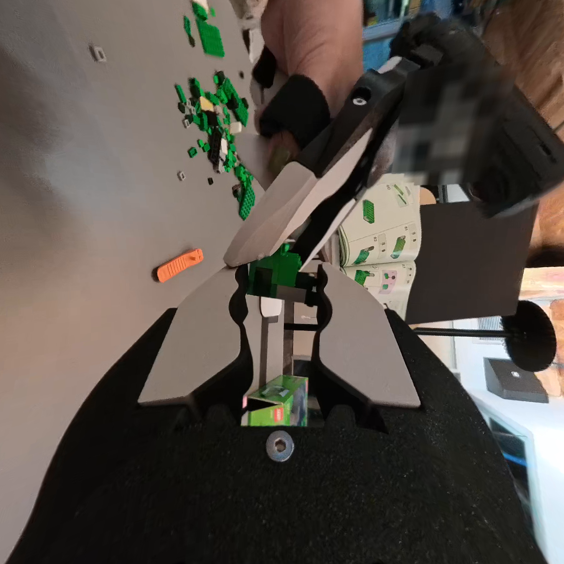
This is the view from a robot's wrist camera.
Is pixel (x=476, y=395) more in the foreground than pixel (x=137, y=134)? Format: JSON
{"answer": false}
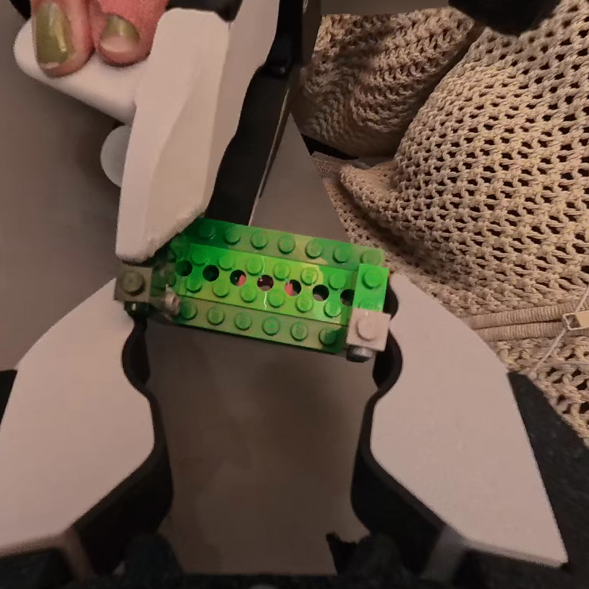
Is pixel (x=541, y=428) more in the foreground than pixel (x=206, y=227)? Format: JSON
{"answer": true}
